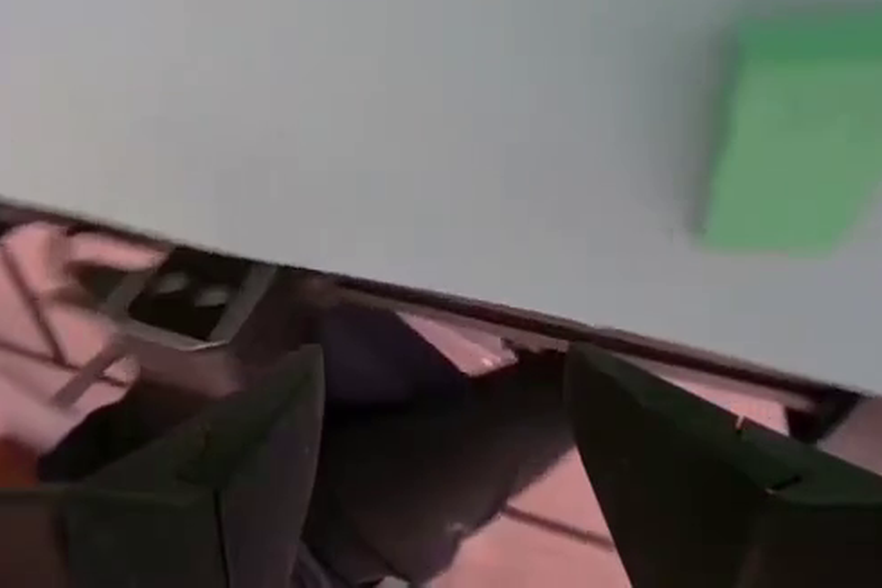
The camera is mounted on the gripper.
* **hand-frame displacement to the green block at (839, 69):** Right 3.3 inches / up 2.1 inches / forward 1.3 inches
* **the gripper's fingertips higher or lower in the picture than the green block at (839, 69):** Lower
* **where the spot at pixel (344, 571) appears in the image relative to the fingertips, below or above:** Below
